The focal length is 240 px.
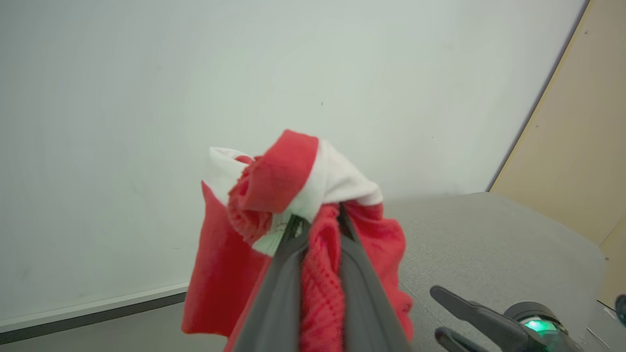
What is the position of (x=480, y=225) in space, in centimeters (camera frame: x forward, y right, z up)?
(74.0, 52.6, -12.4)

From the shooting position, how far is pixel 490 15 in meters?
0.783

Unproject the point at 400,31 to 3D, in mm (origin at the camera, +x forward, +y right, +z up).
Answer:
(637, 238, 421)

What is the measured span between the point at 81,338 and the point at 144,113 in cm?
56.8

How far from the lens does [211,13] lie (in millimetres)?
419

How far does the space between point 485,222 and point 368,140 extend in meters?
0.467

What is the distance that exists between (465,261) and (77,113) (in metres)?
0.831

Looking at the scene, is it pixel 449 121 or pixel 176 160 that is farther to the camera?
pixel 449 121

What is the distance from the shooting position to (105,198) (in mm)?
459

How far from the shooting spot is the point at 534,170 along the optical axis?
116.5 centimetres

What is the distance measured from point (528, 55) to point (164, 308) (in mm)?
1713

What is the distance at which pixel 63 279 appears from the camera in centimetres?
48.0

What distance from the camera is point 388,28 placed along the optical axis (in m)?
0.614

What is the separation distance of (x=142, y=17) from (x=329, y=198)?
1.628ft

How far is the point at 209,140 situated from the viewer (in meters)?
0.515

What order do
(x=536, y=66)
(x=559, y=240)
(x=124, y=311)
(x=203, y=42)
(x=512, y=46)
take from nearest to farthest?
(x=203, y=42), (x=124, y=311), (x=559, y=240), (x=512, y=46), (x=536, y=66)

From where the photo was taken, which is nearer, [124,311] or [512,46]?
[124,311]

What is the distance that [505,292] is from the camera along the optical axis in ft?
1.578

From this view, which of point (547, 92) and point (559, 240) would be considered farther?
point (547, 92)

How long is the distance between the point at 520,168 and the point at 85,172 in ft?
5.596

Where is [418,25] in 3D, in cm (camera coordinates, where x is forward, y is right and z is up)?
(65.8, 29.7, 45.3)

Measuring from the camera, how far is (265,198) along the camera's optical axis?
0.079 meters

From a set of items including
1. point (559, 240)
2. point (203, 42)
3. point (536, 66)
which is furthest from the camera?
point (536, 66)
